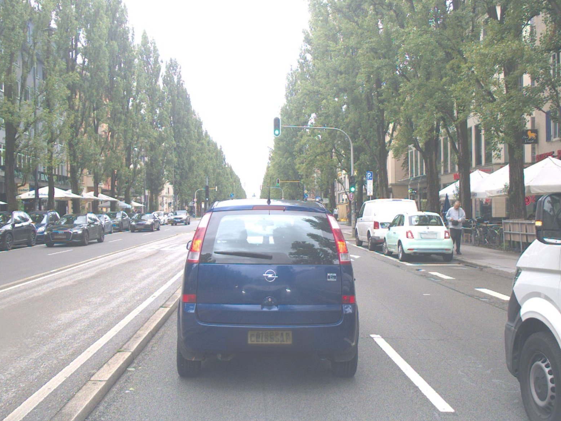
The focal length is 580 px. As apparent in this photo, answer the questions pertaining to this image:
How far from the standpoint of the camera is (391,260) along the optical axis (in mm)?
18033

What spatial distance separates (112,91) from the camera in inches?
2642

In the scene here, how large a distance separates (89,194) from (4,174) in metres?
16.8

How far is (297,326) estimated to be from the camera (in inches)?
194

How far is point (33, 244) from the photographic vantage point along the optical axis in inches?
1094

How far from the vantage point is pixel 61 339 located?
6348mm

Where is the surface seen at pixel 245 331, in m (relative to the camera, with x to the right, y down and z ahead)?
(-0.30, 0.99, 5.02)

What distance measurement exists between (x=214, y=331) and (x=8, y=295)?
20.7 feet

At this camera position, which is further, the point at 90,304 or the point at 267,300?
the point at 90,304

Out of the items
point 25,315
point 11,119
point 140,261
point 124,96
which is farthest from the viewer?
point 124,96

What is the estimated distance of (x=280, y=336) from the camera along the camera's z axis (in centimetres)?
486

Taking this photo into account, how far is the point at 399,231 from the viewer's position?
1878cm

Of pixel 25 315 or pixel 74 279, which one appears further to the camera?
pixel 74 279

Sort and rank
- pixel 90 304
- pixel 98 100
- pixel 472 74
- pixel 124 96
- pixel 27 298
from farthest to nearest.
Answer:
pixel 124 96, pixel 98 100, pixel 472 74, pixel 27 298, pixel 90 304

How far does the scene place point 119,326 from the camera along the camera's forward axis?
708 centimetres

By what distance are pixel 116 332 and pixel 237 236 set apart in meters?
2.23

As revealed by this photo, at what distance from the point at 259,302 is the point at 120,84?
196ft

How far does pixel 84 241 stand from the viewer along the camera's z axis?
27442 mm

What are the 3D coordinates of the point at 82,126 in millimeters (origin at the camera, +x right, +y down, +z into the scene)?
(-18353, -7398, 53449)

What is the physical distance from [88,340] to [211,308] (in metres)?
2.10

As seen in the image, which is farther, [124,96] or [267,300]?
[124,96]

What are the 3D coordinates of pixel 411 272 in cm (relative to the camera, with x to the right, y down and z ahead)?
(328, 148, 1462)

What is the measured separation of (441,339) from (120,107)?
193 ft
